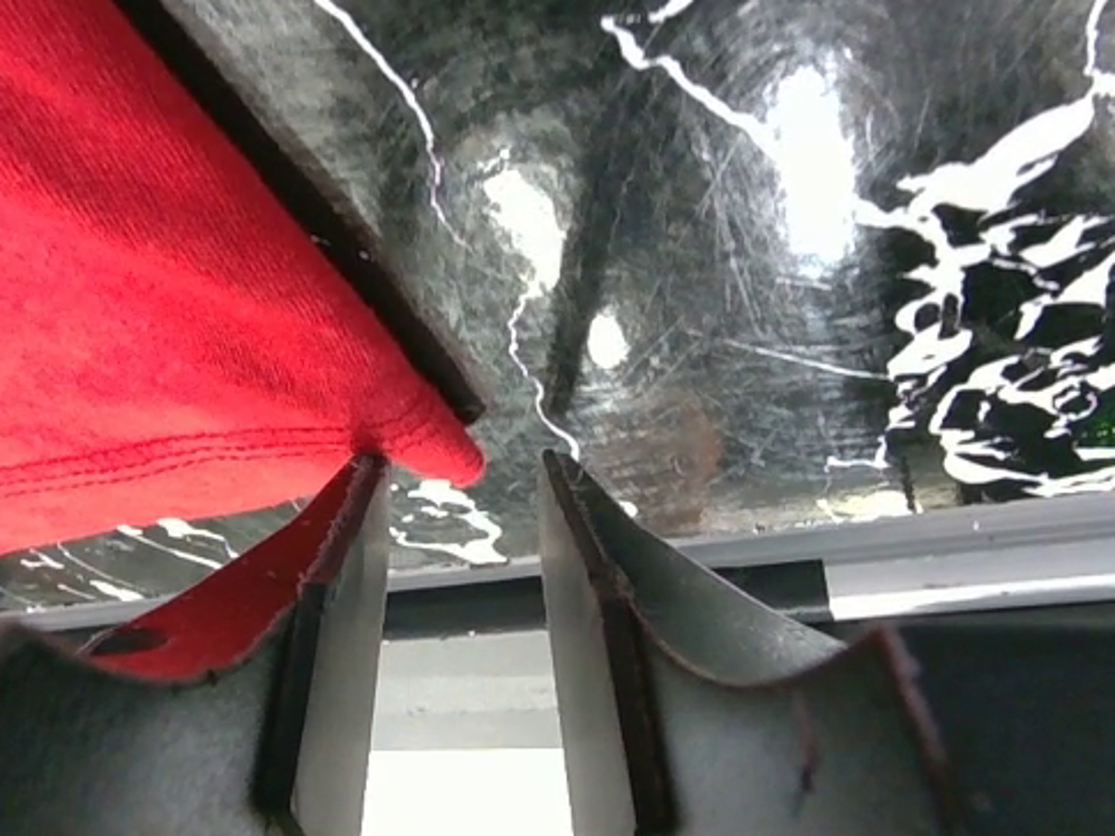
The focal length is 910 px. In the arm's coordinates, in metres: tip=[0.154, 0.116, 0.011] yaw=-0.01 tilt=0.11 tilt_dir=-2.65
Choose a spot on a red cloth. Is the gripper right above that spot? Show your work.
Red cloth: at (31, 316)
Spot straight below the gripper: (463, 455)
Offset right in the picture ≈ -0.062 m
Offset up in the picture ≈ 0.031 m
Picture right, in the arm's axes = (cos(yaw), sin(yaw)) = (cos(-0.01), sin(-0.01)) = (1.000, -0.010)
Picture up, in the arm's axes = (-sin(yaw), cos(yaw)) = (0.010, 1.000)
Move = offset right × picture right + offset up × picture up = -0.062 × (1.000, -0.010) + 0.031 × (0.010, 1.000) = (-0.062, 0.032) m
Goal = tip + move = (0.154, 0.116) + (-0.062, 0.032) = (0.092, 0.148) m
Distance to move = √((-0.062)² + 0.032²) = 0.070 m
Lined up (within 0.02 m)? 0.070 ≥ 0.02, so no
